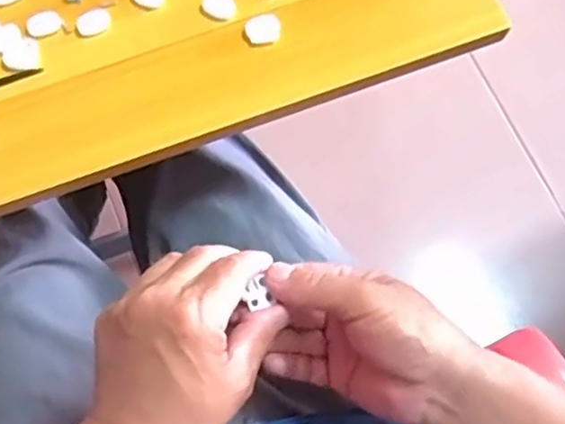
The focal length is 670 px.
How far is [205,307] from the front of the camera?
1.078 feet

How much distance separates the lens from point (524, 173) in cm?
105.6

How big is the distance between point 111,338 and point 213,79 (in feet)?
0.758

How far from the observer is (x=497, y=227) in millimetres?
1101

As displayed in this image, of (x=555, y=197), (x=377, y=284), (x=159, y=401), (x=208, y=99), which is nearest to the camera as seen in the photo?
(x=159, y=401)

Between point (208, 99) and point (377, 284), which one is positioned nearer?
point (377, 284)

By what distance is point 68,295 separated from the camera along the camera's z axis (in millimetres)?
493

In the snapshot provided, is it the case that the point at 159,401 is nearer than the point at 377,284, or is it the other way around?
the point at 159,401

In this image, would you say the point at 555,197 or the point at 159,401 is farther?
the point at 555,197

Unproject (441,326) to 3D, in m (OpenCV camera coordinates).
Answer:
(0.083, 0.061, 0.356)

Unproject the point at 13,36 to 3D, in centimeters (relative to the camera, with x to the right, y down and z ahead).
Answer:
(-18.9, -12.1, 47.7)

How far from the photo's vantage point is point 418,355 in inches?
13.83

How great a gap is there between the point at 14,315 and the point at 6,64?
0.176 meters

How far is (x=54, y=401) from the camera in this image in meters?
0.439

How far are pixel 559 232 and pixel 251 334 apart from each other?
779 millimetres

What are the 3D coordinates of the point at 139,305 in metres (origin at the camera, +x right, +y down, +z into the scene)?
(-0.072, 0.047, 0.330)

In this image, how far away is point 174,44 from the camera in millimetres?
490

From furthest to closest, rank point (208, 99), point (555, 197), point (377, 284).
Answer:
point (555, 197) > point (208, 99) > point (377, 284)

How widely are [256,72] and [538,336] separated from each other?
10.35 inches

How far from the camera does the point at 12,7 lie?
0.491m

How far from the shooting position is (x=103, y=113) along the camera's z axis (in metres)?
0.494

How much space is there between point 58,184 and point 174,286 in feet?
0.651

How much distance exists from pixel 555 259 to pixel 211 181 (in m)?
0.669
